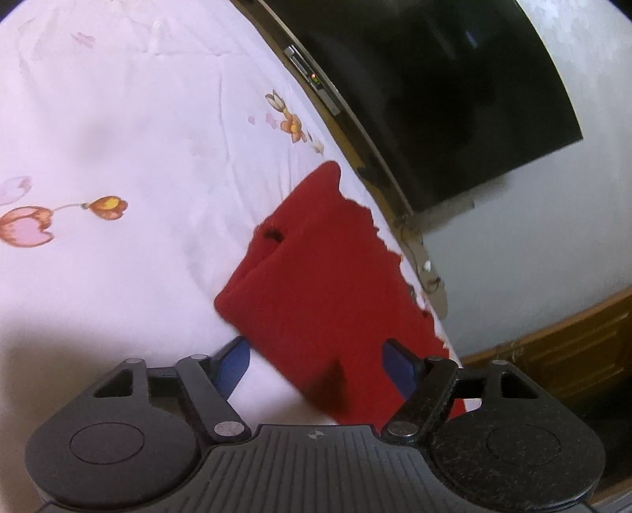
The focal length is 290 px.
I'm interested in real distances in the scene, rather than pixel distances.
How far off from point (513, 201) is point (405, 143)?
0.591 metres

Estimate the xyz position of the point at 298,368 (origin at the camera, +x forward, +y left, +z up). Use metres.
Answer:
(0.161, 0.010, -0.055)

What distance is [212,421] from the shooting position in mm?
64

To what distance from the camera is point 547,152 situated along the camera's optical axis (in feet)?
2.140

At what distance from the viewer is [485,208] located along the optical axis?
104.8cm

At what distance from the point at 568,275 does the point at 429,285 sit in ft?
2.784

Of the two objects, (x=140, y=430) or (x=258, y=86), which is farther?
(x=258, y=86)

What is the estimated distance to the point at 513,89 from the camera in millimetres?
591

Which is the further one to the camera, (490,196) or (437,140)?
(490,196)

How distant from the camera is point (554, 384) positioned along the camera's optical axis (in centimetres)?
122.8

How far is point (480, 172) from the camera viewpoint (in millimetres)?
763

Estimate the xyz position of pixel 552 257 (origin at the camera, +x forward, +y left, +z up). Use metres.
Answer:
(1.055, -1.091, 0.067)

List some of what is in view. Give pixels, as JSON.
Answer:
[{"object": "sheet", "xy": [118, 138]}]

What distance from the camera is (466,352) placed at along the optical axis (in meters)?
1.444

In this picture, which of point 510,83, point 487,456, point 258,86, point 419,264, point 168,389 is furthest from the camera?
point 419,264

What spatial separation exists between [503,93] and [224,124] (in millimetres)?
854

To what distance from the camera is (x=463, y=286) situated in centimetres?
125.4

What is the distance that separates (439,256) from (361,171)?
623 millimetres
